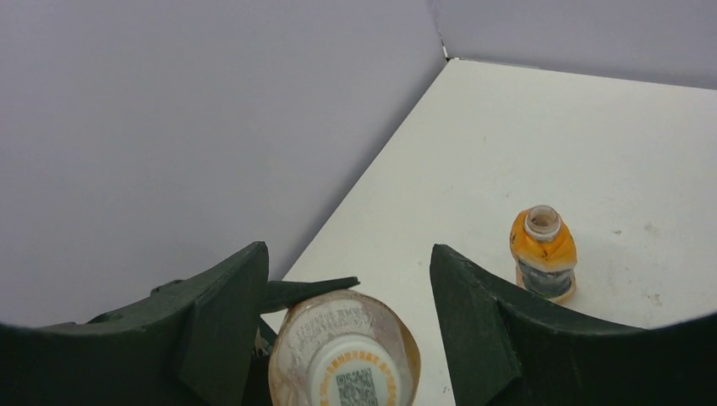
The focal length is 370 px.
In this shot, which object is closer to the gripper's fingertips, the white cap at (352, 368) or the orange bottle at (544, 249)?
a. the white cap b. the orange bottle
a
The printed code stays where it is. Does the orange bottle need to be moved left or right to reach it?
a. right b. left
b
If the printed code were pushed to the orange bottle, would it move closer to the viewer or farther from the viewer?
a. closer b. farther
b
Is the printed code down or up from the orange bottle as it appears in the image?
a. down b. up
a
